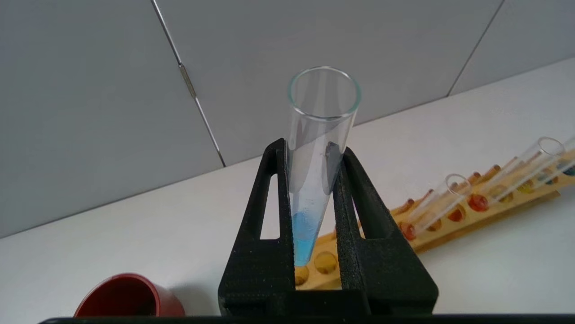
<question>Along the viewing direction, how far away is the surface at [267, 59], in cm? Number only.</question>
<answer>32.3</answer>
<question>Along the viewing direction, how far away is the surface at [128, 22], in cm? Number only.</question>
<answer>24.6</answer>
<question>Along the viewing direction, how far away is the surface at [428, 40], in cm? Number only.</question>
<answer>38.5</answer>
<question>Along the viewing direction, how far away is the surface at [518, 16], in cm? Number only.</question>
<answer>40.6</answer>
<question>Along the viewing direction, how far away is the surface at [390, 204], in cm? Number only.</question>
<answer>41.0</answer>
